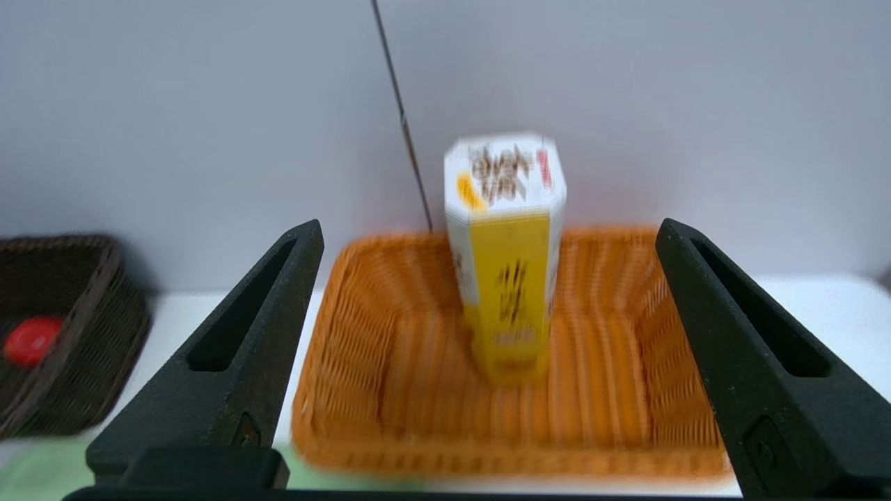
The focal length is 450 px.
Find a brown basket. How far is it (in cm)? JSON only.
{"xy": [63, 280], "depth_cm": 47.3}
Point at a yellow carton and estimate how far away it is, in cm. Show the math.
Location: (505, 183)
Endpoints: (454, 261), (557, 257)
Apparent size = √((557 - 454)² + (261 - 257)²) = 103 px
Real size ≈ 5.7 cm
Depth = focal length · real size / apparent size = 450 · 5.7 / 103 = 24.9 cm
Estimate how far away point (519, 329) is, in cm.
30.5
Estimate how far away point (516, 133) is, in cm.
32.4
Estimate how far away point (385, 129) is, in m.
0.325
